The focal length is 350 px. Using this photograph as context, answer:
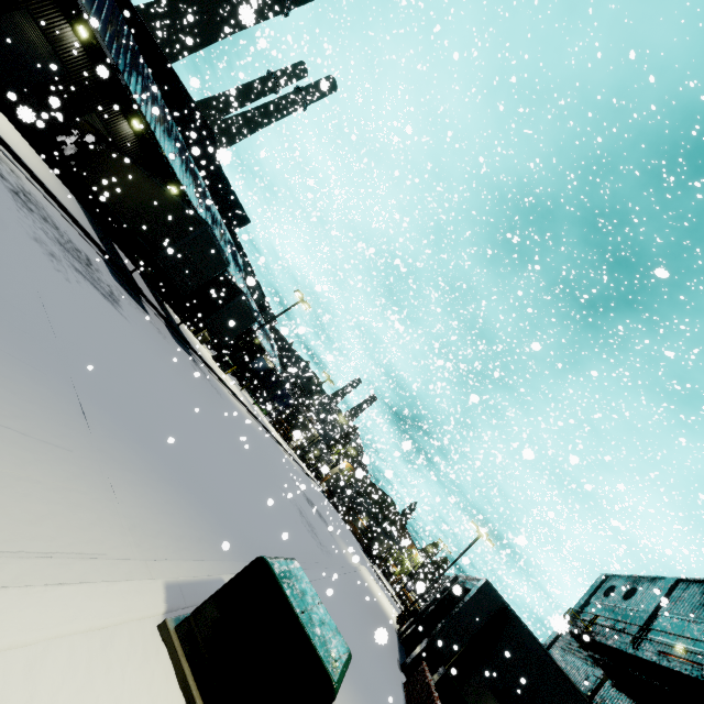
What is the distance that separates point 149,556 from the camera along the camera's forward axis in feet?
14.3

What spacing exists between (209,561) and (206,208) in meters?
28.5

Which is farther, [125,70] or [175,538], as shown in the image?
[125,70]

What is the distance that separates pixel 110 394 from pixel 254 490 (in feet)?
24.2

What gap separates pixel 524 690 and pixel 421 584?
13425 millimetres

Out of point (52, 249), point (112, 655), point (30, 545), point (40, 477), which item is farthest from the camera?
point (52, 249)

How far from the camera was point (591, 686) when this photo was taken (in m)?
19.1

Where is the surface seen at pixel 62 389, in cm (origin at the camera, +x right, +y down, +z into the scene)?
(-418, 55, 507)

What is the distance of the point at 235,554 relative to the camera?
6980mm

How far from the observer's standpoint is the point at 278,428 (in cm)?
5253

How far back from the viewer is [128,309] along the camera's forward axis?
13.2 meters

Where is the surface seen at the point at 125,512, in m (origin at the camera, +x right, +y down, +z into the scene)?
(-2.90, 2.06, 4.52)

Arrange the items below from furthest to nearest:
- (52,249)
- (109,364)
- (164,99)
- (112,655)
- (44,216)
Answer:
(164,99) > (44,216) > (52,249) > (109,364) > (112,655)

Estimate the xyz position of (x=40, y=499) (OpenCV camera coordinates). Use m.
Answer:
(-2.98, 1.41, 3.36)

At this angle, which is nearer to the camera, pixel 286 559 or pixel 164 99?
pixel 286 559

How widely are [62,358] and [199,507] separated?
3619mm

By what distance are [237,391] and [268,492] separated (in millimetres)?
19057

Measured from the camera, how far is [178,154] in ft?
80.3

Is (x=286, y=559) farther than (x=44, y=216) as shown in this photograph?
No

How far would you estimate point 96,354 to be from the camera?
722 cm

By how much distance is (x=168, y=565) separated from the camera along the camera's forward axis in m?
4.45

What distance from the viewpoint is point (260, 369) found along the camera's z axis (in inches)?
2319

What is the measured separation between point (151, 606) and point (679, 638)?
85.9ft
